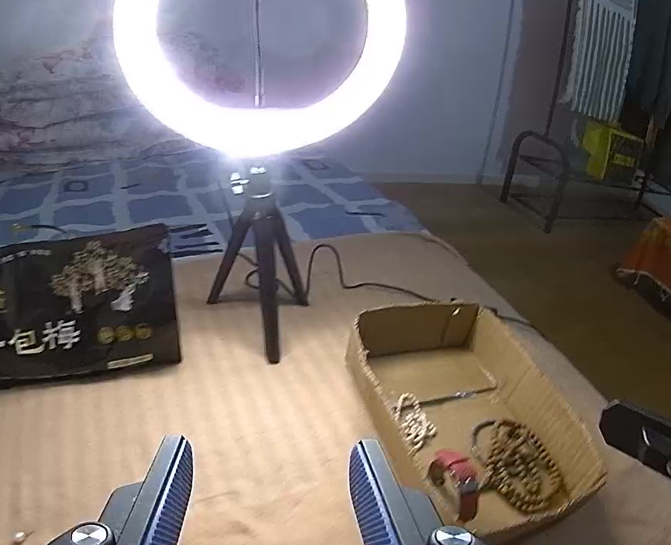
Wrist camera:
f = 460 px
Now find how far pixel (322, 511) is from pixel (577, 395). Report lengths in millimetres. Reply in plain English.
The segment joining pixel (577, 395) and pixel (322, 511) has a length of 360 millimeters.

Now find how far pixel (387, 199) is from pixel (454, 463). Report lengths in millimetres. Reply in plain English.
The segment joining pixel (454, 463) and pixel (387, 199) has a length of 730 millimeters.

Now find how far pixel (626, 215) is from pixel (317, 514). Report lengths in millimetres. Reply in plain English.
The segment joining pixel (317, 514) and pixel (626, 215) has a length of 2813 millimeters.

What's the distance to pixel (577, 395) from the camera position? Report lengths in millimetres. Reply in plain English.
In camera coordinates, pixel (577, 395) has a depth of 503 millimeters.

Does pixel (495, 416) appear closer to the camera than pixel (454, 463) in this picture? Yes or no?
No.

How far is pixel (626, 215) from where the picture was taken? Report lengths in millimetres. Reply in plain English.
Pixel (626, 215) sits 2397 millimeters from the camera.

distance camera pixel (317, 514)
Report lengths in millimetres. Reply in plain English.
The estimated depth of pixel (317, 514) from the camera is 328 millimeters.

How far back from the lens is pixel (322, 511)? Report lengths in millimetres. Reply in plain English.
Measured from the camera, pixel (322, 511) is 333 millimeters away.

